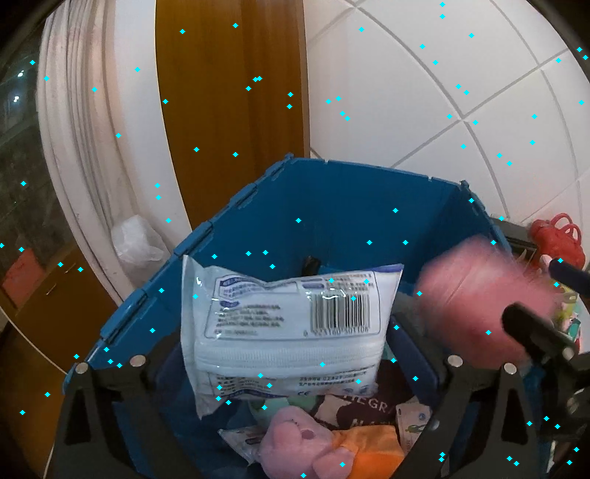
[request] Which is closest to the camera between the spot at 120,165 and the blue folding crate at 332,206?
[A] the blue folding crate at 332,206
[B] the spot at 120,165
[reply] [A]
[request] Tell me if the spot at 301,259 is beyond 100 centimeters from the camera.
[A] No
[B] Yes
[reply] [A]
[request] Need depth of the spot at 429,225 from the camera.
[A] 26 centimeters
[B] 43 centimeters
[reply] [B]
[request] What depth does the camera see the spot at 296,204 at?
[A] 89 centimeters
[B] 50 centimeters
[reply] [B]
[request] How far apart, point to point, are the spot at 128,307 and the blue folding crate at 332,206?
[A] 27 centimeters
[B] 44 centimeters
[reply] [B]
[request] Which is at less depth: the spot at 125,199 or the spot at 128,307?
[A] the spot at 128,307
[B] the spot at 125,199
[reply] [A]
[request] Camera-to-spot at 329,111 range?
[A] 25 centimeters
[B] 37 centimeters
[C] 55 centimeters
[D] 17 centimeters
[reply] [C]
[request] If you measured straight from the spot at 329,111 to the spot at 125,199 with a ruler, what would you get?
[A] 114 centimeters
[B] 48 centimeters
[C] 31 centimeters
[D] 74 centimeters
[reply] [A]
